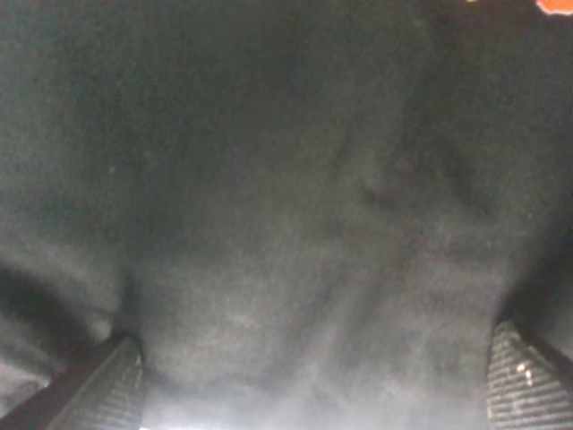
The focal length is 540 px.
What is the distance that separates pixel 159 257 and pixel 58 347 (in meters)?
0.036

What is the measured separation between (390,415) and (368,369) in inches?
0.57

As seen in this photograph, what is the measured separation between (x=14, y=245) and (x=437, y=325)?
0.345ft

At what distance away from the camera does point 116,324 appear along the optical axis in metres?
0.138

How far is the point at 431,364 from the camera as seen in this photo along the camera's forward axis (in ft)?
0.466

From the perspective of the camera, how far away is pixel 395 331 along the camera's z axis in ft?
0.455

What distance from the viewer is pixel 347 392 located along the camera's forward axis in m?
0.143

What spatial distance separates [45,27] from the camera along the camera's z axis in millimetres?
117

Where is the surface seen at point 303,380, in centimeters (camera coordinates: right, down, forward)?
(0.5, 4.4, 14.3)

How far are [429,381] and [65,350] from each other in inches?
3.69

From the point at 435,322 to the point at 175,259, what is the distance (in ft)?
0.220

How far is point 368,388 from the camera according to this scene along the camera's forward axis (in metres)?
0.142

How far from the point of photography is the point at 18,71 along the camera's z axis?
0.120m

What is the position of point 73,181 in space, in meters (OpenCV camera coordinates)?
(-0.049, -0.007, 0.128)

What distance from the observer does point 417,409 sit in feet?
0.474

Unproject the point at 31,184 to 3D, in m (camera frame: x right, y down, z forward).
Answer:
(-0.059, -0.006, 0.128)

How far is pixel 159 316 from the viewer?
0.138 m

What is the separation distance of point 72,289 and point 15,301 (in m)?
0.013
